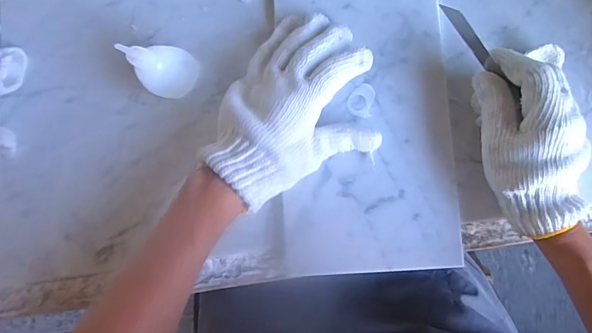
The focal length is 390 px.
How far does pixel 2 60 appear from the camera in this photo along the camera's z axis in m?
0.41

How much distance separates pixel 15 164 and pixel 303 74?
0.30m

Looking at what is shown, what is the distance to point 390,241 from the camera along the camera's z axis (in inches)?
13.17

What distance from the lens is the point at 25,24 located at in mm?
426

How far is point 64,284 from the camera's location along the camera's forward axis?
1.379 feet

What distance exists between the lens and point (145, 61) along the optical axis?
0.33 meters

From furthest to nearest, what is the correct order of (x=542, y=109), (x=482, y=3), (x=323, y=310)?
1. (x=323, y=310)
2. (x=482, y=3)
3. (x=542, y=109)

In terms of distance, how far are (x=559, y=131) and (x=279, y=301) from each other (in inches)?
13.12

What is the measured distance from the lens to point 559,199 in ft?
0.88

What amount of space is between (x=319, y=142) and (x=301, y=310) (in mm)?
206

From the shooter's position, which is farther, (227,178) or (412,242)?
(412,242)

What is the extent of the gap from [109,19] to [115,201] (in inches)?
7.00

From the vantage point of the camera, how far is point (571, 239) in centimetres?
26.0

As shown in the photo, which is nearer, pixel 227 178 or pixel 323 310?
pixel 227 178

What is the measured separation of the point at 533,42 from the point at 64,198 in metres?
0.46

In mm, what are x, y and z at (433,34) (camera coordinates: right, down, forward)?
(124, -119, 331)

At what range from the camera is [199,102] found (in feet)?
1.28

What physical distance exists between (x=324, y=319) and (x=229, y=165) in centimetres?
20.3

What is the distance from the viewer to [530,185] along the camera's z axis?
0.27 metres

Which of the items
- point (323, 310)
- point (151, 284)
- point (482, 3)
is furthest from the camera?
point (323, 310)

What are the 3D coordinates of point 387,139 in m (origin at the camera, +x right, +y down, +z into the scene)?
(0.082, -0.024, 0.339)

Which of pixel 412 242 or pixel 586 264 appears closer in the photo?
pixel 586 264

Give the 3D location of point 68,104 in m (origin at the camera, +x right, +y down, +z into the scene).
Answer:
(-0.214, -0.062, 0.416)
